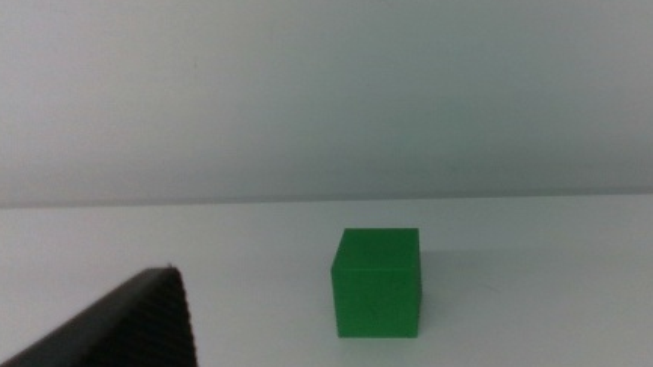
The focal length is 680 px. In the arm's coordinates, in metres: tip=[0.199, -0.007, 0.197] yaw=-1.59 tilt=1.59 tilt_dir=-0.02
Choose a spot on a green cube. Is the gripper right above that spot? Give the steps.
Green cube: pixel (380, 283)
Spot straight below the gripper: below the picture
Gap right in the picture: about -0.037 m
Gap up in the picture: about 0.260 m
Picture right, in the arm's axes = (cos(yaw), sin(yaw)) = (cos(-1.59), sin(-1.59)) = (-0.019, -1.000)
Picture up, in the arm's axes = (-sin(yaw), cos(yaw)) = (1.000, -0.019)
Move = gap right * picture right + gap up * picture up = -0.037 * (-0.019, -1.000) + 0.260 * (1.000, -0.019) = (0.261, 0.032) m
New position = tip + move = (0.199, -0.007) + (0.261, 0.032) = (0.460, 0.025) m
Distance to move = sqrt(0.261^2 + 0.032^2) = 0.263 m
Lined up (within 0.02 m)? 0.263 >= 0.02, so no
